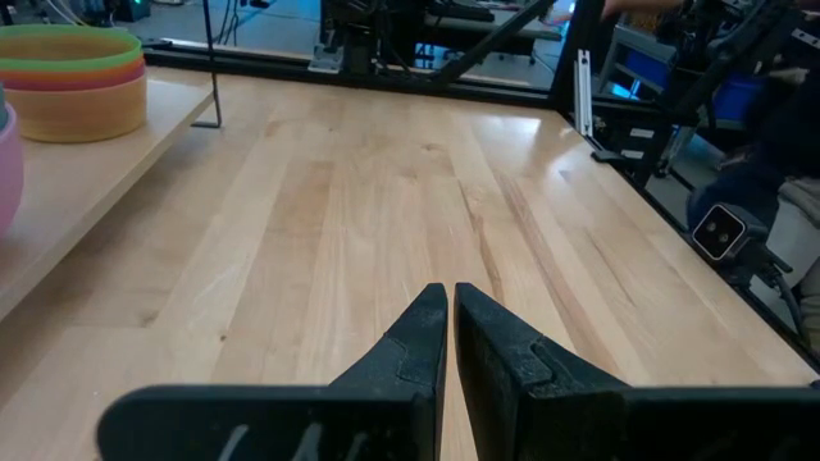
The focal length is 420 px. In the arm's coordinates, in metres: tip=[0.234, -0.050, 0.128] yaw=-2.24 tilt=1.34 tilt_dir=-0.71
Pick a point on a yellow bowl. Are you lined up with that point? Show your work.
Yellow bowl: pixel (86, 115)
Going straight down, the gripper lands: below the picture
Offset right in the picture ≈ -0.263 m
Offset up in the picture ≈ 0.242 m
Picture right, in the arm's axes = (cos(yaw), sin(yaw)) = (cos(-2.24), sin(-2.24)) = (-0.620, -0.784)
Picture up, in the arm's axes = (-sin(yaw), cos(yaw)) = (0.784, -0.620)
Move = offset right * picture right + offset up * picture up = -0.263 * (-0.620, -0.784) + 0.242 * (0.784, -0.620) = (0.353, 0.056) m
Target = tip + move = (0.234, -0.050) + (0.353, 0.056) = (0.587, 0.006) m
Length of the move = sqrt(0.353^2 + 0.056^2) = 0.357 m
Lined up (within 0.02 m)? 0.357 >= 0.02, so no
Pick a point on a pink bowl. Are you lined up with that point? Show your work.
Pink bowl: pixel (9, 138)
Going straight down, the gripper lands: below the picture
Offset right in the picture ≈ -0.213 m
Offset up in the picture ≈ 0.120 m
Picture right, in the arm's axes = (cos(yaw), sin(yaw)) = (cos(-2.24), sin(-2.24)) = (-0.620, -0.784)
Picture up, in the arm's axes = (-sin(yaw), cos(yaw)) = (0.784, -0.620)
Move = offset right * picture right + offset up * picture up = -0.213 * (-0.620, -0.784) + 0.120 * (0.784, -0.620) = (0.226, 0.093) m
Target = tip + move = (0.234, -0.050) + (0.226, 0.093) = (0.460, 0.043) m
Length of the move = sqrt(0.226^2 + 0.093^2) = 0.244 m
Lined up (within 0.02 m)? 0.244 >= 0.02, so no
